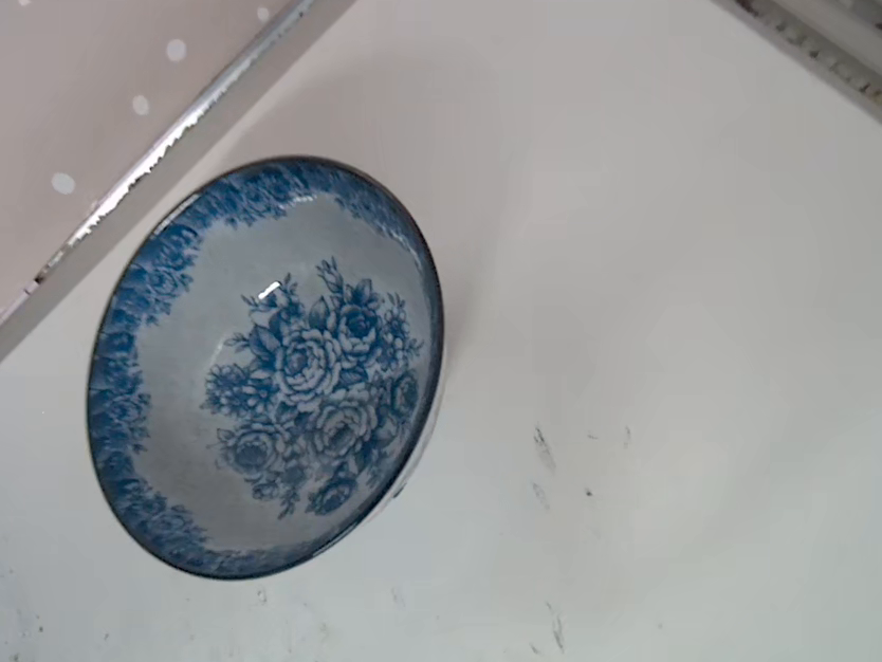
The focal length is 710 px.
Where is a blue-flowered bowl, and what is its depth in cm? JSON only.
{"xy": [273, 328], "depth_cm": 26.0}
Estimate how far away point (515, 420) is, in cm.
23.3
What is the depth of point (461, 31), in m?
0.28
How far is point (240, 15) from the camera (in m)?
0.33
